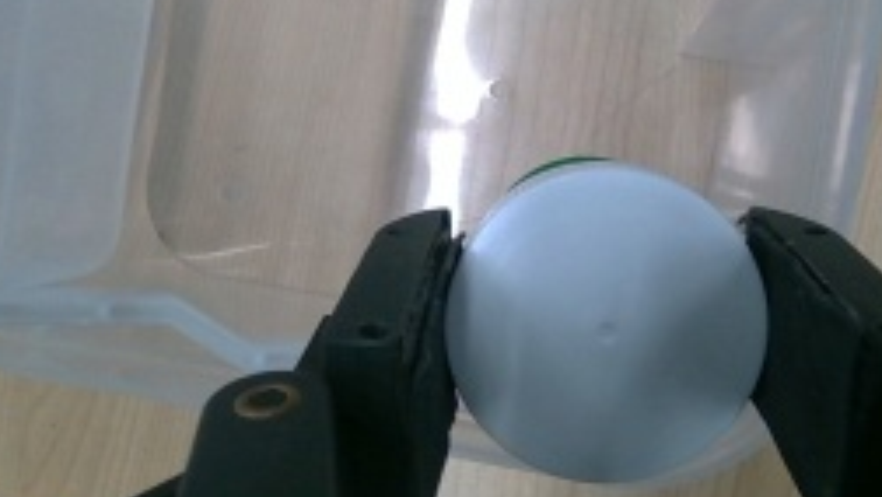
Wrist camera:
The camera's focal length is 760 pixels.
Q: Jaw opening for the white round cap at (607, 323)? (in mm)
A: 39
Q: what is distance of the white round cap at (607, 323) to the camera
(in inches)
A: 3.5
